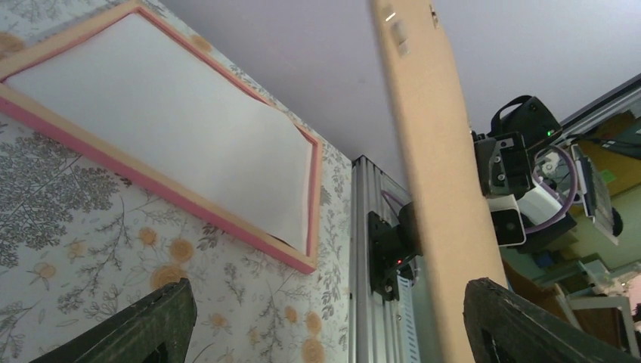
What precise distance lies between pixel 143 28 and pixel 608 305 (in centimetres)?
206.0

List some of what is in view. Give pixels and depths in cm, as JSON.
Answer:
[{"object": "plain white sheet", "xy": [174, 128], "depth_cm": 47.8}]

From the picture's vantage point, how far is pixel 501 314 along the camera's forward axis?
7.5cm

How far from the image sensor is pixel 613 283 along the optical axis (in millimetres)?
2568

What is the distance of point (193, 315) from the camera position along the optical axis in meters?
0.098

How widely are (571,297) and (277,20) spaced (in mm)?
1980

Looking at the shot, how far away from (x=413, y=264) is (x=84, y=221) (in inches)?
24.40

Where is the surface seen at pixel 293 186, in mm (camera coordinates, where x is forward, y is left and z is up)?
(601, 52, -11)

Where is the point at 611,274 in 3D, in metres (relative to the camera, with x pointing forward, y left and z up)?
(2.758, -2.470, -0.803)

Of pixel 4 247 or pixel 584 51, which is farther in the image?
pixel 584 51

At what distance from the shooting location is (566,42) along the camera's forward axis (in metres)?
0.690

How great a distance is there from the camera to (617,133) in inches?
31.15

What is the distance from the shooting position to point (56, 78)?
38.8 centimetres

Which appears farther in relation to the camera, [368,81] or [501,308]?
[368,81]

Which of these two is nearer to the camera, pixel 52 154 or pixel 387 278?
pixel 52 154

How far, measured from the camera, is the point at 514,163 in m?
0.388

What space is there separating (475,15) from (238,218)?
2.046 ft

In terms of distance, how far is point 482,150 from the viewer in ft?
1.172
